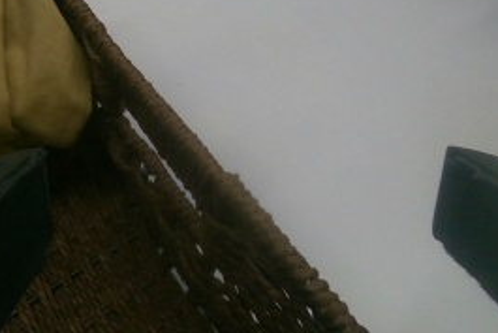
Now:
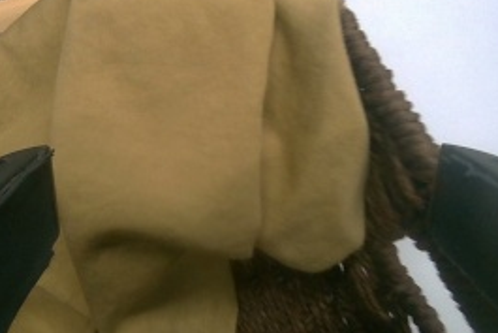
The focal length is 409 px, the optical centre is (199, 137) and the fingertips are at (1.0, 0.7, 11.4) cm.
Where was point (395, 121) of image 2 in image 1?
[89, 26]
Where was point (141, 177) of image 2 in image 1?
out of view
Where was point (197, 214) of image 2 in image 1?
out of view
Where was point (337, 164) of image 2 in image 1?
[50, 50]
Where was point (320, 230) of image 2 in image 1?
[55, 101]
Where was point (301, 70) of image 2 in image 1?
out of view
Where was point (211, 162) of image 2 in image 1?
out of view
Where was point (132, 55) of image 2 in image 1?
out of view
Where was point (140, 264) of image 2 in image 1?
out of view
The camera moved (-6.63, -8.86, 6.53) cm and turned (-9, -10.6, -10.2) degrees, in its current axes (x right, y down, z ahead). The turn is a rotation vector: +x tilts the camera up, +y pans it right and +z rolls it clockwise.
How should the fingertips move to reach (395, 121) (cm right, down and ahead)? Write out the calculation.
Match in image 1: (89, 26)
Lens distortion: small
With the camera's turn undone = (89, 26) rotated by (9, 10.6, 10.2) degrees = (190, -54)
Shift in x = 190 - 395 = -205 px
Pixels from centre = 190 - 199 = -9 px
Depth = (focal length · move right - pixels from centre · move ahead) / shift = (409 · (-6.63) - (-9) · 6.53) / (-205) = (-2711.67 - (-58.77)) / (-205) = -2652.9 / (-205) = 12.9 cm
Right of the camera = (x - centre x) · depth / focal length = (395 - 199) · 12.9 / 409 = 6.2 cm
Down from the camera = (y - centre y) · depth / focal length = (121 - 137) · 12.9 / 409 = -0.5 cm
Offset = (right, down, depth) - fingertips = (6.2, -0.5, 12.9) - (1.0, 0.7, 11.4) = (5.2, -1.2, 1.5) cm
Between the fingers? no
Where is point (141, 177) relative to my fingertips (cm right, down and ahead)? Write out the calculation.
Match in image 1: out of view, so can't triangulate
Estimated depth ≈ 12.4 cm
Right of the camera = (x - centre x) · depth / focal length = (141 - 199) · 12.4 / 409 = -1.8 cm
Down from the camera = (y - centre y) · depth / focal length = (177 - 137) · 12.4 / 409 = 1.2 cm
Offset = (right, down, depth) - fingertips = (-1.8, 1.2, 12.4) - (1.0, 0.7, 11.4) = (-2.8, 0.5, 1.0) cm
Between the fingers? maybe
